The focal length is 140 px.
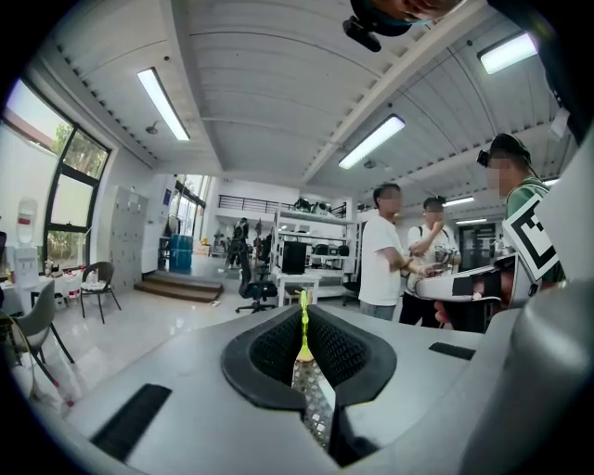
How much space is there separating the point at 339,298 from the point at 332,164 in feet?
9.645

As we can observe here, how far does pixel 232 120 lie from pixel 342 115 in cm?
144.6

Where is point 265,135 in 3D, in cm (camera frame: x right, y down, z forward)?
(-54.1, -158.5, 189.3)

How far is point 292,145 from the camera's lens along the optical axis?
82.91 inches

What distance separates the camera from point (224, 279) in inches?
112.02

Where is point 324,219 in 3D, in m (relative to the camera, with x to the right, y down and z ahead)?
(0.524, -0.378, 3.023)

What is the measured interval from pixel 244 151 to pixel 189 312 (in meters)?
2.883

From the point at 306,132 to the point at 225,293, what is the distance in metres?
3.244

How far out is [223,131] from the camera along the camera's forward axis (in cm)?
171.3

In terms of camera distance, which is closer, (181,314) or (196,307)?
(181,314)

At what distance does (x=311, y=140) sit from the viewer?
1962 mm

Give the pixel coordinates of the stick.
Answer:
(303,327)

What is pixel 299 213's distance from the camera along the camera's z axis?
2.711 m

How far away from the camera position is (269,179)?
3079mm

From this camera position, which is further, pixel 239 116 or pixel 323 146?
pixel 323 146

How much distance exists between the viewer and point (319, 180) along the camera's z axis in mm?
3335

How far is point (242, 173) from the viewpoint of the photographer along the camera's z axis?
9.450 feet

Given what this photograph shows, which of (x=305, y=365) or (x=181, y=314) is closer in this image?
(x=305, y=365)
